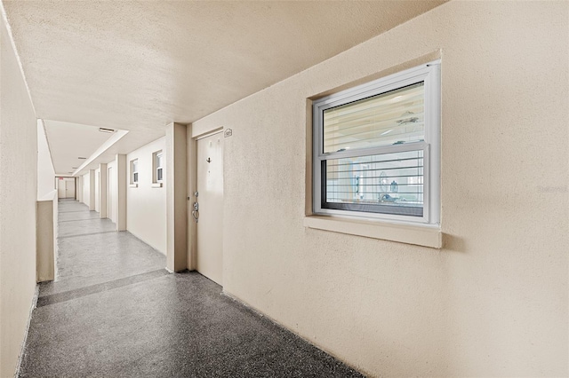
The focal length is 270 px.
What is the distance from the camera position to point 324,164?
2297 mm

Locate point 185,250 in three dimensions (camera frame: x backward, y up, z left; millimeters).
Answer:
(-4191, -946, 1518)

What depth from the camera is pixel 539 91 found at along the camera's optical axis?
3.84 ft

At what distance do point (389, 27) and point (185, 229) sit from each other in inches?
145

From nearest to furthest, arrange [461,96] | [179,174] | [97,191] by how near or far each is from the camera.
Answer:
[461,96], [179,174], [97,191]

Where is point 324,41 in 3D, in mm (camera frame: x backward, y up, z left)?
(-1773, 959, -262)

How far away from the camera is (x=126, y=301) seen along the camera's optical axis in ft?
10.0

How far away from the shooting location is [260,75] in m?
2.31

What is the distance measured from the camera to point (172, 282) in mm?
3656

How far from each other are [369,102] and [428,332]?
1.51 metres

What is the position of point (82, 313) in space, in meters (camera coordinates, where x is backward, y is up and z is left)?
(-2.76, -1.26, 2.04)

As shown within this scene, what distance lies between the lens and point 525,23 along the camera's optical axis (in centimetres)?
120

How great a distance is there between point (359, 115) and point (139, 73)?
180 cm

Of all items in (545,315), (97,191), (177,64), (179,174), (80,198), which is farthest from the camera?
(80,198)

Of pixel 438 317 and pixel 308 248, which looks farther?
pixel 308 248

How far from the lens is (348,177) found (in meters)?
2.11

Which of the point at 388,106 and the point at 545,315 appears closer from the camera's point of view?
the point at 545,315

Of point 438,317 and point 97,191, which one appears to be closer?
point 438,317

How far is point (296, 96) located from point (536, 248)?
1823mm

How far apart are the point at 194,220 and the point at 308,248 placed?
2.47 m

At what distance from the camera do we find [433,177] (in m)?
1.56

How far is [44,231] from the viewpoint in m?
3.60

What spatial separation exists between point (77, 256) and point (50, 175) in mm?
5839
